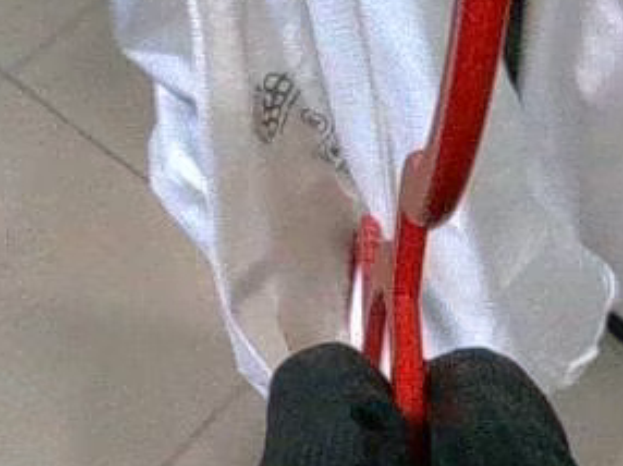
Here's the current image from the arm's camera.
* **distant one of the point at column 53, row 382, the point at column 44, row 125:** the point at column 44, row 125
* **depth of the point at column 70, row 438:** 84.9 cm
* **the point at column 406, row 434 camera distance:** 7.6 cm
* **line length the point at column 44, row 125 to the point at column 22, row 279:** 20.8 cm
